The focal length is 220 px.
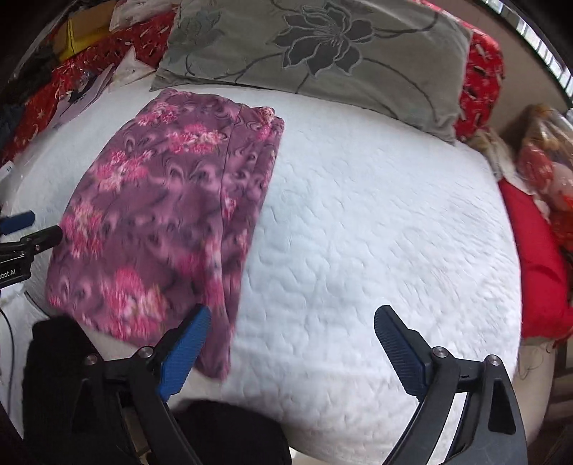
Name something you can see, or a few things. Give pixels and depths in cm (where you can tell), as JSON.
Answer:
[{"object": "grey flowered pillow", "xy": [322, 47]}, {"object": "white quilt", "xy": [376, 233], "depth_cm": 20.8}]

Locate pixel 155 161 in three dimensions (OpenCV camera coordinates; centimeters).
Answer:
(-12.4, -7.7, 16.6)

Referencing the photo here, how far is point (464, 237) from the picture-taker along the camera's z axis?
0.22 m

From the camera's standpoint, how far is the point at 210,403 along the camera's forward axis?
0.15 metres

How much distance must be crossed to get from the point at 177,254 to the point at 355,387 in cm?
17.6

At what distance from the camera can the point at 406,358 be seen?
0.07 meters

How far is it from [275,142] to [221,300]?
169 millimetres

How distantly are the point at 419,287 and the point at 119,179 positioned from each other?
0.31 m

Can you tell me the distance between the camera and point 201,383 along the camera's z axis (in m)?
0.15

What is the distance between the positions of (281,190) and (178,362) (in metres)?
0.18

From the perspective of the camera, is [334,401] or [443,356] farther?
[334,401]

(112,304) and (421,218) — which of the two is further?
(421,218)

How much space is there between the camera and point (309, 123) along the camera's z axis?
0.893 feet

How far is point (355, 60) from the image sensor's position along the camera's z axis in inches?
10.28

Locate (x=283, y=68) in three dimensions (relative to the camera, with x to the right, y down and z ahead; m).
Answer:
(-0.011, -0.301, 0.290)

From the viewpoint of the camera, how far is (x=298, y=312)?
6.81 inches

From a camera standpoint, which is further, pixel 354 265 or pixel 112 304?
pixel 354 265

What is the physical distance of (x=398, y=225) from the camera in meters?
0.22
